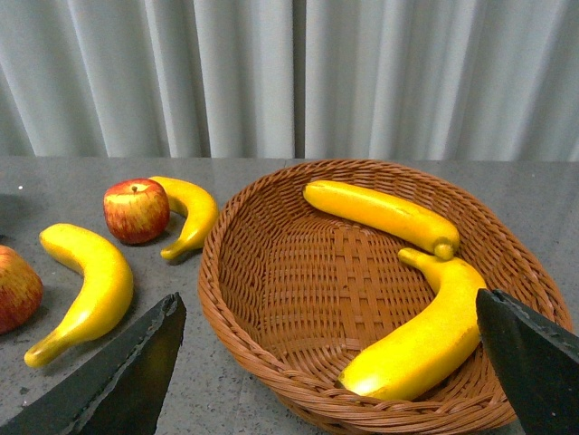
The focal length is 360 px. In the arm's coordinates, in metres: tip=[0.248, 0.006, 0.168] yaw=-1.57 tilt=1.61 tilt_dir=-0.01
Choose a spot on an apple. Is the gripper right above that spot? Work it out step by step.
Apple: at (136, 204)
Going straight down, the gripper lands: below the image
Offset right in the image: about -0.172 m
Offset up in the image: about 0.265 m
Image right, in the arm's axes = (cos(yaw), sin(yaw)) = (cos(-1.57), sin(-1.57)) = (0.001, -1.000)
Image up, in the arm's axes = (-sin(yaw), cos(yaw)) = (1.000, 0.001)
Move = offset right * image right + offset up * image up = -0.172 * (0.001, -1.000) + 0.265 * (1.000, 0.001) = (0.265, 0.172) m
Goal = tip + move = (0.248, 0.006) + (0.265, 0.172) = (0.513, 0.178) m
Distance to move = sqrt(0.265^2 + 0.172^2) = 0.316 m
Lined up (within 0.02 m)? 0.316 >= 0.02, so no
